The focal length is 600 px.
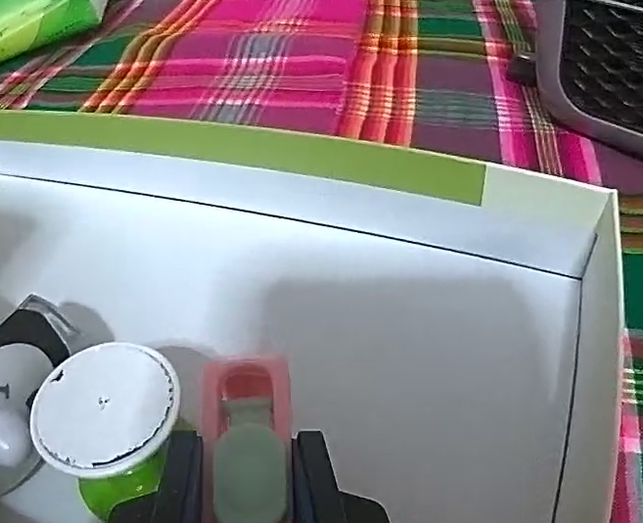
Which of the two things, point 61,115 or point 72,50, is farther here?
point 72,50

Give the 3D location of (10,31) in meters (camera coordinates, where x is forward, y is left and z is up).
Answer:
(0.317, 0.186, 0.146)

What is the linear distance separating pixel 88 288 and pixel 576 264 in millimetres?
154

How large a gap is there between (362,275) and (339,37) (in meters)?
0.179

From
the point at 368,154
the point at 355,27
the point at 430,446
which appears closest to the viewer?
the point at 430,446

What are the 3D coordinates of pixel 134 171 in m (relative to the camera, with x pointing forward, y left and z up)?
(0.209, 0.067, 0.033)

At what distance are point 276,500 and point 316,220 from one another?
0.107 meters

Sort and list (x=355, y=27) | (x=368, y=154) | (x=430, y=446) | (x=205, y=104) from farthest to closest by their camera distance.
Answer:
(x=355, y=27) > (x=205, y=104) > (x=368, y=154) > (x=430, y=446)

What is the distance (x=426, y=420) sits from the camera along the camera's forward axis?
146mm

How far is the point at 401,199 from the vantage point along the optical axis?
0.584ft

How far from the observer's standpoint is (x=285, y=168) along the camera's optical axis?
0.185 metres

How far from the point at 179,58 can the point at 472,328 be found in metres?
0.220

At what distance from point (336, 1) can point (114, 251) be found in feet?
0.786

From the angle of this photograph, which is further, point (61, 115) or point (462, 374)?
point (61, 115)

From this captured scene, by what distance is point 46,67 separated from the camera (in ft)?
1.050

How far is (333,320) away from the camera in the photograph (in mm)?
170

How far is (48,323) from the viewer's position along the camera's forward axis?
0.145 metres

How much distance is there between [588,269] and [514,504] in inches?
2.89

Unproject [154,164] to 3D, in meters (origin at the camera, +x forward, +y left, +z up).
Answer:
(0.203, 0.058, 0.035)

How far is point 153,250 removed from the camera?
19.6 cm

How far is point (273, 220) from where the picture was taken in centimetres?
20.1

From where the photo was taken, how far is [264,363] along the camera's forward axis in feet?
0.405

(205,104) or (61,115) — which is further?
(205,104)
